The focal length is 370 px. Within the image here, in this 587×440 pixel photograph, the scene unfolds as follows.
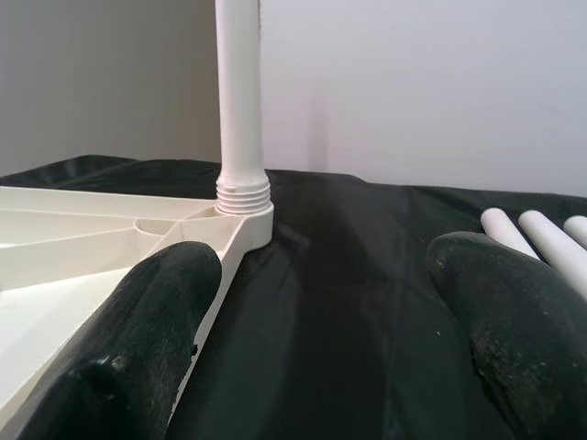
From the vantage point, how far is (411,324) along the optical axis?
0.849 ft

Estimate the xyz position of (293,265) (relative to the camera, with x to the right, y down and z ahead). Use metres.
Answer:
(0.000, 0.045, 0.340)

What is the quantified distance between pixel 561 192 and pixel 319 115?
0.326 metres

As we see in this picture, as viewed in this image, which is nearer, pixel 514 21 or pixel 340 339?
pixel 340 339

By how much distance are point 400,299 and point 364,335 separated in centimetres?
5.5

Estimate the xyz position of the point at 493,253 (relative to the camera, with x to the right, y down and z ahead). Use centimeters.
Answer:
(4.4, 0.8, 8.0)

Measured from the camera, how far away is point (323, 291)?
300 mm

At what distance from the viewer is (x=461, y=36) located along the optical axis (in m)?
0.451

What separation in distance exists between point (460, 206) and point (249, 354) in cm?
34.1

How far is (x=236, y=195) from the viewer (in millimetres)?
321

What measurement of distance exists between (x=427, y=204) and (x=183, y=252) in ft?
1.380

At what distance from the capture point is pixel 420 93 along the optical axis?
48.1cm

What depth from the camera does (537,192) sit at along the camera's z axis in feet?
1.546

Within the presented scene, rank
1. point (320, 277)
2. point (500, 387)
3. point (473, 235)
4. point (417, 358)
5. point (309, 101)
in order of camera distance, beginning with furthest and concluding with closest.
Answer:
point (309, 101) > point (320, 277) > point (417, 358) > point (473, 235) > point (500, 387)

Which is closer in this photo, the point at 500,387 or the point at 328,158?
the point at 500,387

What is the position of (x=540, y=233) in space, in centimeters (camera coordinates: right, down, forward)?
(23.5, 1.6, 35.1)

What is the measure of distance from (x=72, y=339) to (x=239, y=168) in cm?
26.1

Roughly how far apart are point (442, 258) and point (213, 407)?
5.99 inches

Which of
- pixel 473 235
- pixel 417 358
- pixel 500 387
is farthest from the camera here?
pixel 417 358

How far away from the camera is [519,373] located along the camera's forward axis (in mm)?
64

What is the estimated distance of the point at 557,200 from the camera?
457mm

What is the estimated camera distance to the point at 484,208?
448mm
